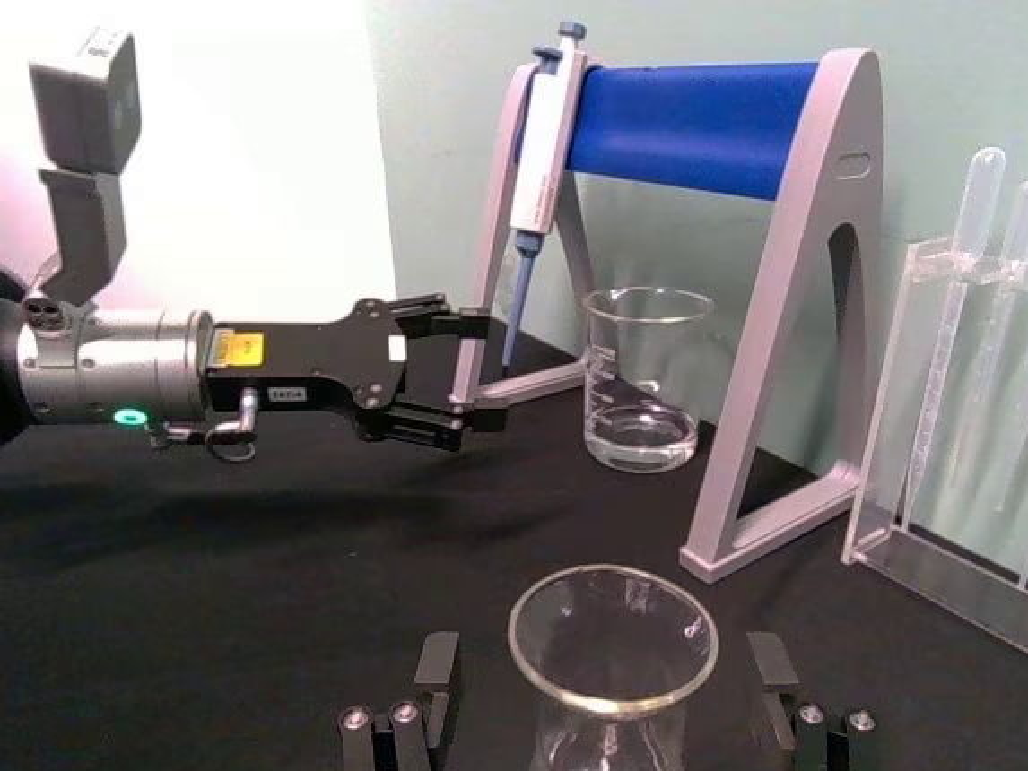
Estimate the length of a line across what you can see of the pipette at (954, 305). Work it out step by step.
Physical size ≈ 19.7 cm
Edge pixels: (905, 520), (991, 148)
Size in pixels = sqrt((991 - 905)^2 + (520 - 148)^2) = 382 px
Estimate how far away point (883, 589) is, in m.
0.394
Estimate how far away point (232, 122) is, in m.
0.903
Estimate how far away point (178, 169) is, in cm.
89.5
